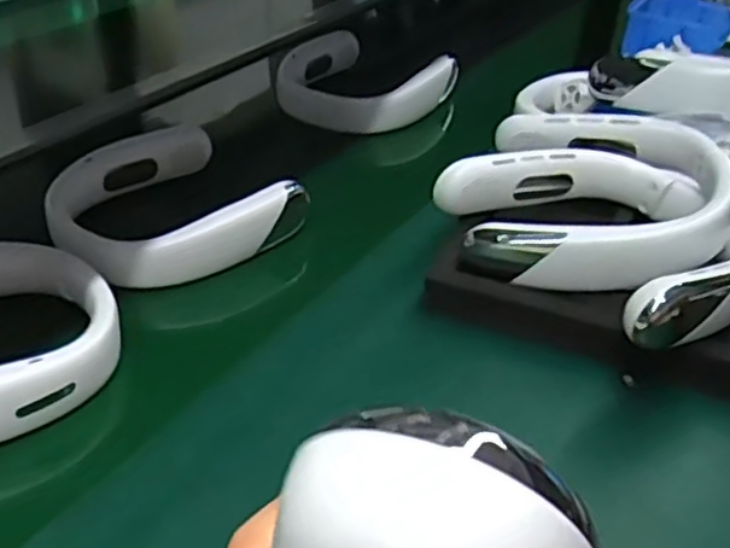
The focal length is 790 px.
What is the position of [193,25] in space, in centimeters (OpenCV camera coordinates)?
(-50.1, -72.4, 229.0)

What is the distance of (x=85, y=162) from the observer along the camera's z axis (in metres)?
0.720

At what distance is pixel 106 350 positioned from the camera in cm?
55.2

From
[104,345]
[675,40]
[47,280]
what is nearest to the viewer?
[104,345]

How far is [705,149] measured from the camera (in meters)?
0.651

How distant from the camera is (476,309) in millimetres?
611

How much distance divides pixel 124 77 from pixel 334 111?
30.06 inches

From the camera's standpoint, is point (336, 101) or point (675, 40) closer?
point (336, 101)

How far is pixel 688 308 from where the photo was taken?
55.1 centimetres

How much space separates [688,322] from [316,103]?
0.522m

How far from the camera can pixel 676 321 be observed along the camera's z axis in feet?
1.825

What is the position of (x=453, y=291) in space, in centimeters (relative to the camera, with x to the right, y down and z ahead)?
(6.8, 1.4, 61.3)

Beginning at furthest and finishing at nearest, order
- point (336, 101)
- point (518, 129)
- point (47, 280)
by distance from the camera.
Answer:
point (336, 101), point (518, 129), point (47, 280)

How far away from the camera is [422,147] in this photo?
3.223 ft

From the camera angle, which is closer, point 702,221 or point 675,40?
point 702,221

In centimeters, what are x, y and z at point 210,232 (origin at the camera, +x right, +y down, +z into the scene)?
(-13.2, -3.5, 66.6)

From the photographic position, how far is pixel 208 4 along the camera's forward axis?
2296mm

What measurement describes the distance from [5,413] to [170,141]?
1.195ft

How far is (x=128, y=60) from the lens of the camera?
4.946 ft

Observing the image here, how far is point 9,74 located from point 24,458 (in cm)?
144.9

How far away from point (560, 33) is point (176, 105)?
1.313 meters

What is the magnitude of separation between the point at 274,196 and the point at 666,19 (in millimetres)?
751

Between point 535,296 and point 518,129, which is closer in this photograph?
point 535,296
